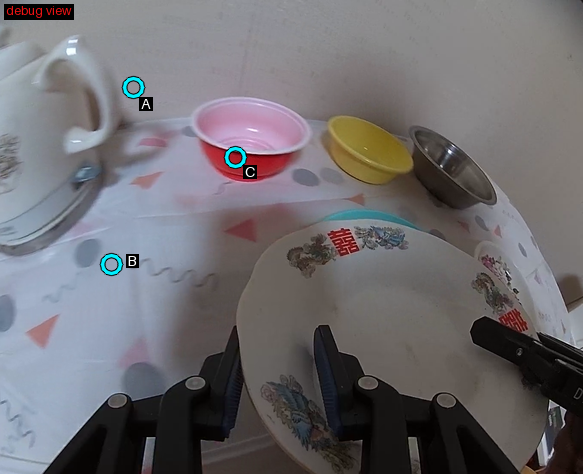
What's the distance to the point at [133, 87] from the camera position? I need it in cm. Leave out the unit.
24.1
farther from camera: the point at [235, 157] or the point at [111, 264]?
point at [235, 157]
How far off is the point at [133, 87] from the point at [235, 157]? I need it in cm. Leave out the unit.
18.8
